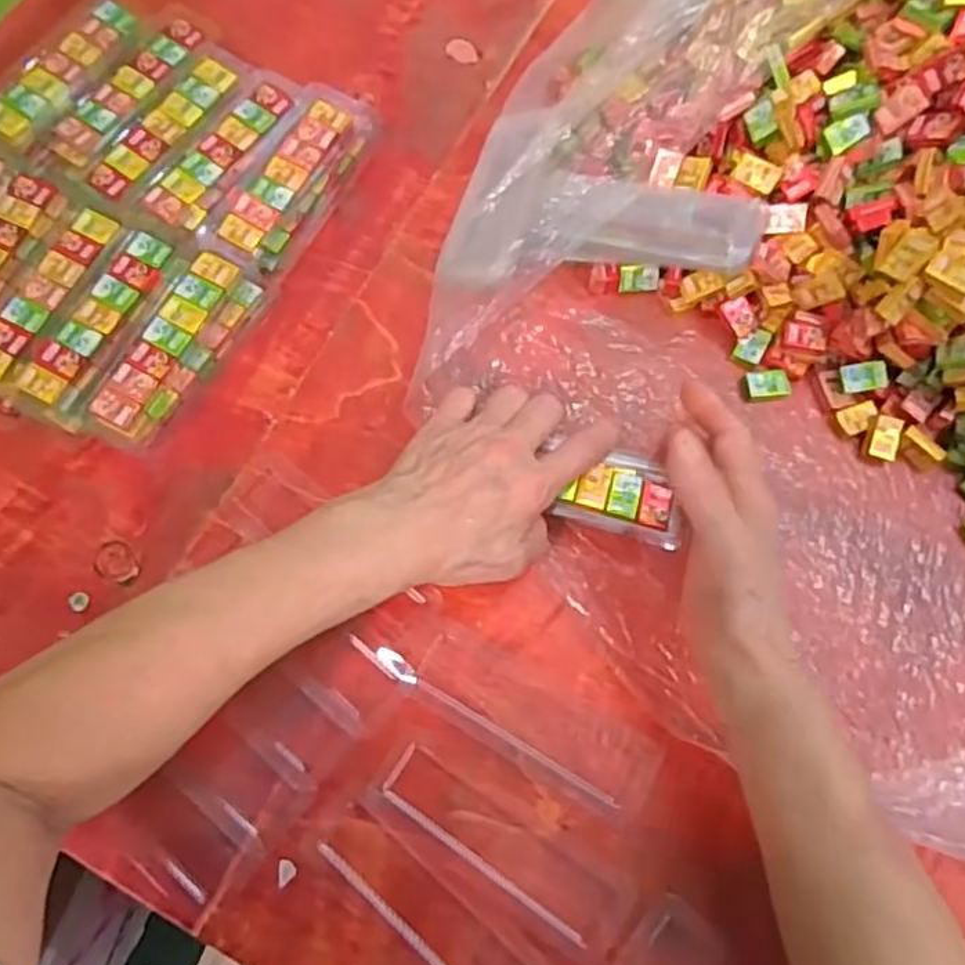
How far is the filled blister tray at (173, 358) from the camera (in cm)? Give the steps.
Opposite edges: (239, 264), (107, 438)
Actual size ≈ 13.2 cm
Size in the image = sqrt((239 - 107)^2 + (438 - 264)^2) = 218 px
Focal length ≈ 780 px
Distance = focal length * actual size / size in the image = 780 * 13.2 / 218 = 47.2 cm
